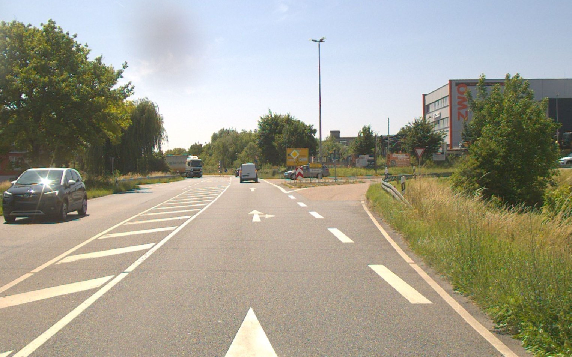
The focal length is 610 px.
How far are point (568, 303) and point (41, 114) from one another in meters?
41.3

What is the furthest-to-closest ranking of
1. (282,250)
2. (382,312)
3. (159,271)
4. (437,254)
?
1. (282,250)
2. (437,254)
3. (159,271)
4. (382,312)

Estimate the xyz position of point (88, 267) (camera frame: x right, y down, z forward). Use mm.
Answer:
(-3104, 1329, 9519)

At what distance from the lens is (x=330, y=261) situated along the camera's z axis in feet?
32.7

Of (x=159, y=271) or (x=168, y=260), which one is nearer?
(x=159, y=271)

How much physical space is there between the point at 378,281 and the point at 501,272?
5.88 feet

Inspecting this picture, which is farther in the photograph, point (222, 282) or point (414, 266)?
point (414, 266)

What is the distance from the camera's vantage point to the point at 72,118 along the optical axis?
4109cm

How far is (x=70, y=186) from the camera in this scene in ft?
63.5

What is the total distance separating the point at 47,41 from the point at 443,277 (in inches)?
1591

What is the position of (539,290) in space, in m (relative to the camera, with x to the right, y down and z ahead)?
(2.23, 0.93, 5.39)

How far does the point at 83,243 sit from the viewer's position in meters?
12.3

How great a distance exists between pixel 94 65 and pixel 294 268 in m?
40.1

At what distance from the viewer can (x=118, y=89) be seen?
149ft

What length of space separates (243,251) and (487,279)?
5.24m

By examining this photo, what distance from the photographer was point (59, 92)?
133 ft

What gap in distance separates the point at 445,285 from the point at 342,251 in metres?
3.49

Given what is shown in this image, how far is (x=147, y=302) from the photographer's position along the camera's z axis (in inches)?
271

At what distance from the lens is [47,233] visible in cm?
1433

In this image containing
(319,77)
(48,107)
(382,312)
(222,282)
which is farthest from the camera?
(319,77)

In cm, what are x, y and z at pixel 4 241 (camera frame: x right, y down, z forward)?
(-597, 127, 1280)

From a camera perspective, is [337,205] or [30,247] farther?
[337,205]

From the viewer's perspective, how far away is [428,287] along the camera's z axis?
25.9 feet
